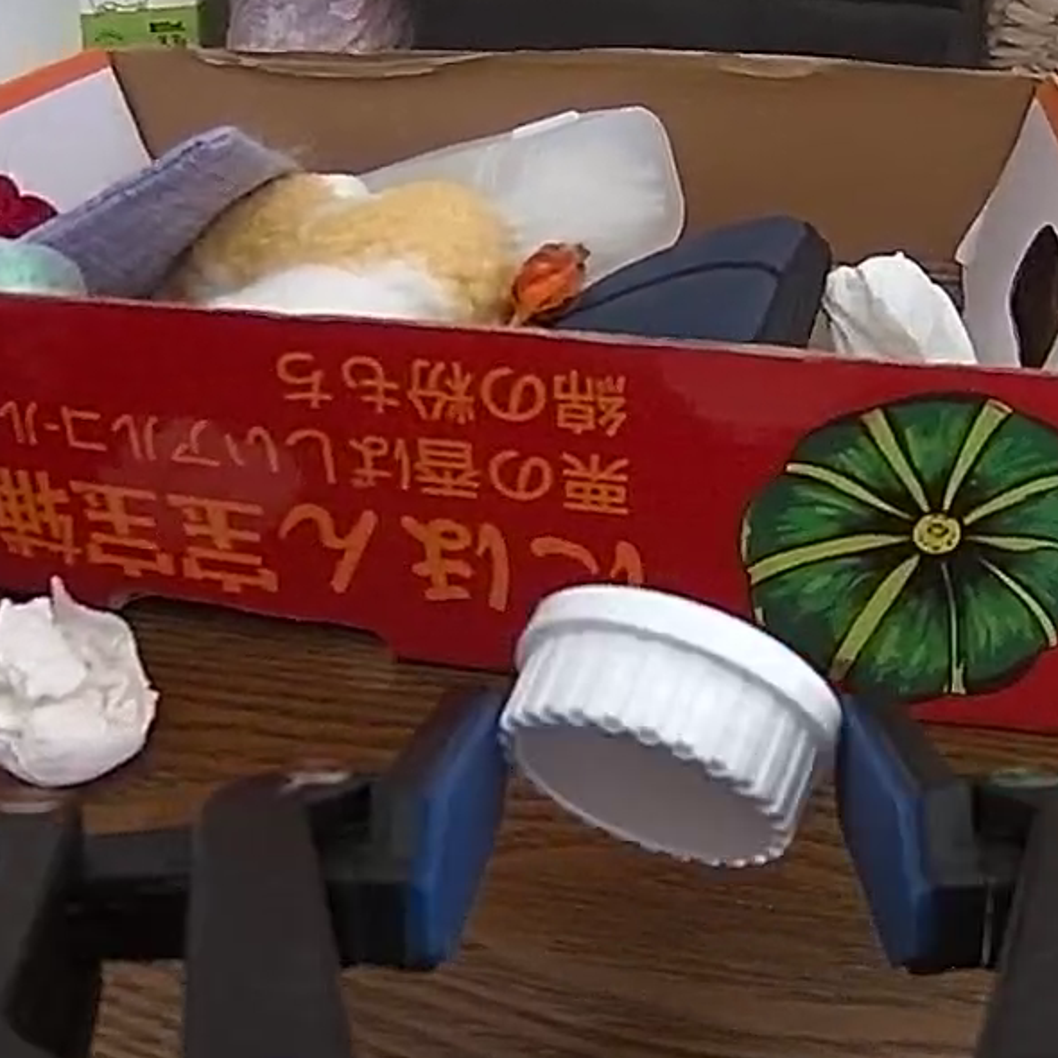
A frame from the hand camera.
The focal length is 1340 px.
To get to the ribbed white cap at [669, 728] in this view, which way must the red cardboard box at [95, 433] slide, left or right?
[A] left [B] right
[B] right
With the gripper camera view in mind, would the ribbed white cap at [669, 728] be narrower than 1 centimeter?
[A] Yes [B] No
[B] No
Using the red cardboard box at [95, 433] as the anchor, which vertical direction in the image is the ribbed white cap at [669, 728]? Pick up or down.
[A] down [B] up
[A] down
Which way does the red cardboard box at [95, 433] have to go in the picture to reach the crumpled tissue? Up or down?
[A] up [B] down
[B] down
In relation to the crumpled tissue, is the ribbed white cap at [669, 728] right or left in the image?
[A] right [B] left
[A] right
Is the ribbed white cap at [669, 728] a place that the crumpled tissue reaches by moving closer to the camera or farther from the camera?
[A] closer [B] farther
[A] closer
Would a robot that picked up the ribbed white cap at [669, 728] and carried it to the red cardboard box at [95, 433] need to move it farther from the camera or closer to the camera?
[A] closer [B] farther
[B] farther
